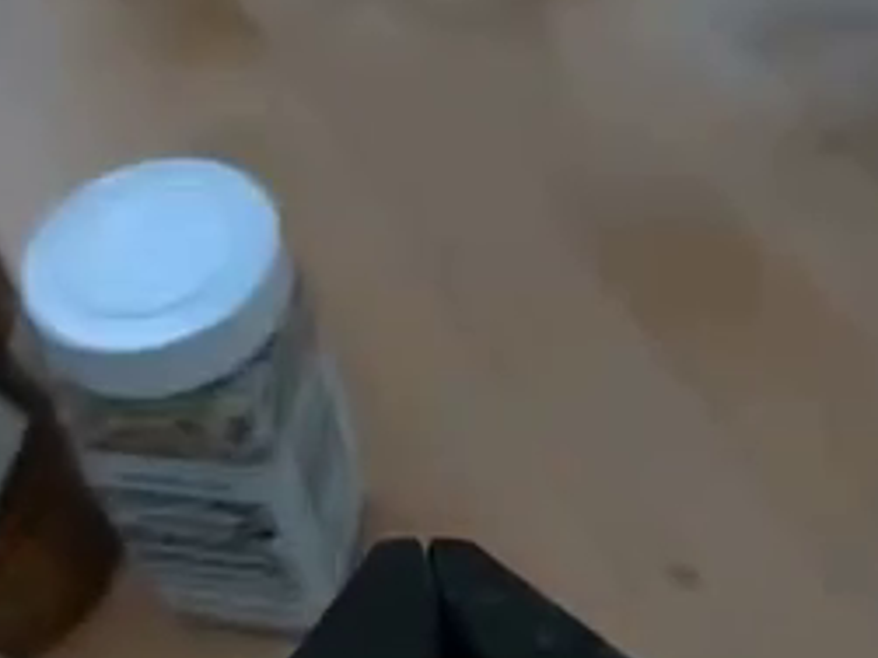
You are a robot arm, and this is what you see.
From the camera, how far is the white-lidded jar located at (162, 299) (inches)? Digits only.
7

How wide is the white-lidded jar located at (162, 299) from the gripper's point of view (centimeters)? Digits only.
5

